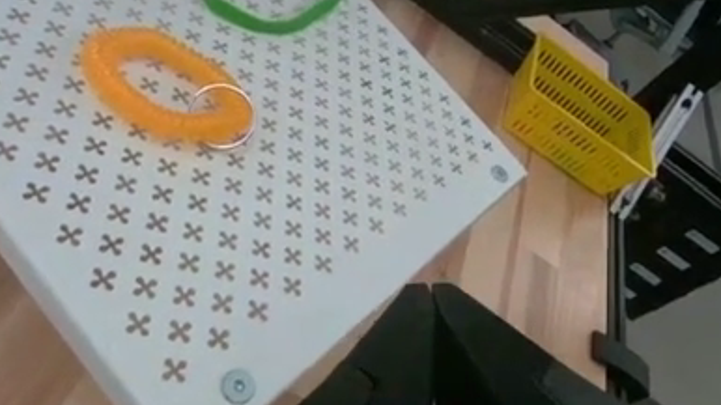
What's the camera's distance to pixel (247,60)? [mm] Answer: 246 millimetres
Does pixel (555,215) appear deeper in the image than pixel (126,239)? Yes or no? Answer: yes
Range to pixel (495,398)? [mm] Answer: 66 millimetres
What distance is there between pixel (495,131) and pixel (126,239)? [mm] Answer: 443 millimetres
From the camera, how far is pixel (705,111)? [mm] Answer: 3206 millimetres
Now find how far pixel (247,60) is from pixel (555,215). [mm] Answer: 375 millimetres
